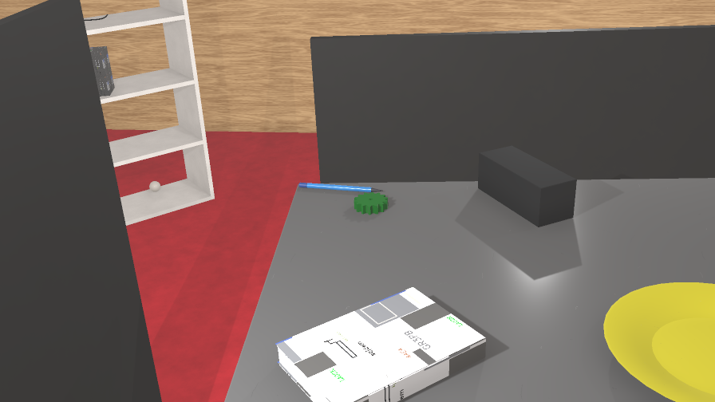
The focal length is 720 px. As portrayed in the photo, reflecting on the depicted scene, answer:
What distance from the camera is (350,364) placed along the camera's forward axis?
71.6cm

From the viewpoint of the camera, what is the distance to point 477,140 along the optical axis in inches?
58.42

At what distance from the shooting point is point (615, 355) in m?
0.719

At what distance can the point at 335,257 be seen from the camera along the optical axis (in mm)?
960

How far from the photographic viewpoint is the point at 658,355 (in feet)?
2.429

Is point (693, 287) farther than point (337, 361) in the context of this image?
Yes

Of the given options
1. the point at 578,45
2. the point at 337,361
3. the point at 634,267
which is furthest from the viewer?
the point at 578,45

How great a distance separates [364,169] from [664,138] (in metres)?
0.611

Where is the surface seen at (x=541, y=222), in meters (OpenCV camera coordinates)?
(0.257, 0.030, 1.008)

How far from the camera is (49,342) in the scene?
98.5 cm

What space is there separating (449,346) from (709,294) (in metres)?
0.318

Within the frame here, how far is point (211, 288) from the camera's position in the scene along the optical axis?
7.317 ft

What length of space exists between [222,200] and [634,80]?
1774 millimetres

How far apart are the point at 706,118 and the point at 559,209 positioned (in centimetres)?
61.0

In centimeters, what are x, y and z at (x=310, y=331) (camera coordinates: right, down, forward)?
(-5.0, 13.9, 77.0)

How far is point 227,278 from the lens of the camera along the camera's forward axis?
7.472ft

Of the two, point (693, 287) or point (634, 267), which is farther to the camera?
point (634, 267)

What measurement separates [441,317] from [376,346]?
0.087m

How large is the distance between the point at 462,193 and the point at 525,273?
24.6 centimetres

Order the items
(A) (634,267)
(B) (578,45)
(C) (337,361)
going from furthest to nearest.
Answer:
(B) (578,45) > (A) (634,267) > (C) (337,361)

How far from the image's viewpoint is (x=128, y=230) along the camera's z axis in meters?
2.608

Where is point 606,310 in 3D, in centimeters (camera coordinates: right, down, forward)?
(28.3, 12.5, 82.3)

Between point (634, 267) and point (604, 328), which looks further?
point (634, 267)
